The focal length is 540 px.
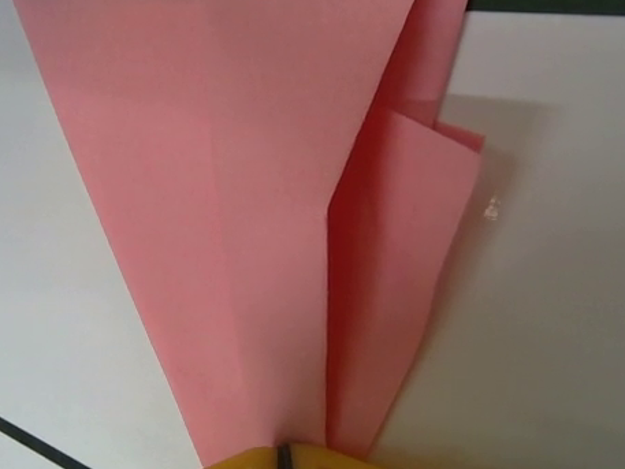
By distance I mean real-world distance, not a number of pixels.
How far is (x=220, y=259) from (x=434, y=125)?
0.041 meters

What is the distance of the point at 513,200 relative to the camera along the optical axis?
74 mm

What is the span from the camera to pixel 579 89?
0.070m

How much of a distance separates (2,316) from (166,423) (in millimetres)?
51

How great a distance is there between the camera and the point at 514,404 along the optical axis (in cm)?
7.6

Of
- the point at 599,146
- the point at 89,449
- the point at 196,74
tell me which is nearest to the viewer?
the point at 599,146

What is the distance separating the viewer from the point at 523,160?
0.241ft

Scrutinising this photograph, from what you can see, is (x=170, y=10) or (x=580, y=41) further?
(x=170, y=10)

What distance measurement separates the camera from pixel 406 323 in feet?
0.264

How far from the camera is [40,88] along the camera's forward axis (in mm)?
110

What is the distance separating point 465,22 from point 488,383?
0.050 metres

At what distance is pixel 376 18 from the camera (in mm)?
78

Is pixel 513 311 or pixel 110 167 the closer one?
pixel 513 311

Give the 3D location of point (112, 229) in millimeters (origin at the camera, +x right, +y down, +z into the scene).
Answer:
(-39, -1, 104)

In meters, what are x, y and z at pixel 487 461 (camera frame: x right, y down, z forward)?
(0.025, 0.033, 0.078)

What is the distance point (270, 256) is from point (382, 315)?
21 millimetres

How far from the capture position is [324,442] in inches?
3.43

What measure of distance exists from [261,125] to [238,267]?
0.94 inches

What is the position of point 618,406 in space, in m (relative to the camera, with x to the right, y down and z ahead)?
(0.040, 0.022, 0.070)

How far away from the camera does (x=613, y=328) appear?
7.0 centimetres

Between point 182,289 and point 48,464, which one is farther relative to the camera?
point 48,464

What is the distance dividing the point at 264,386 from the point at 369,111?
4.8cm

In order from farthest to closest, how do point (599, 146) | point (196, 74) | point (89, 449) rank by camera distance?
point (89, 449), point (196, 74), point (599, 146)
